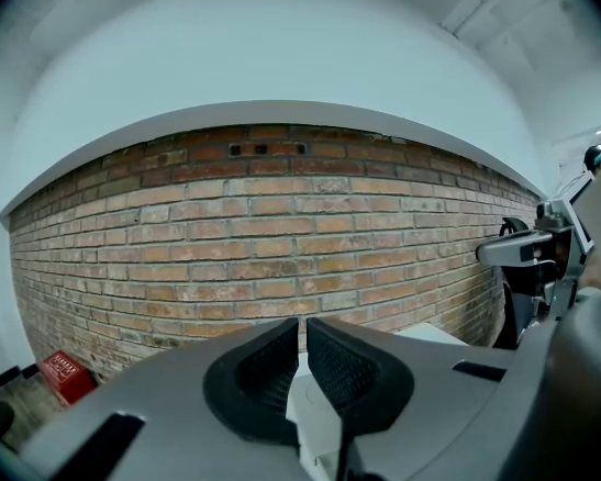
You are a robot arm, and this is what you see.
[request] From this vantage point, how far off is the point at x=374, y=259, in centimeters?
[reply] 48.2 centimeters
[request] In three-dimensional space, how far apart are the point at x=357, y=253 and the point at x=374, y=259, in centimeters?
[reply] 6.1 centimeters
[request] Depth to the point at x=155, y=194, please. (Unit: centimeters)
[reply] 38.8 centimeters
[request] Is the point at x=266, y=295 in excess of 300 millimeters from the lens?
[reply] yes
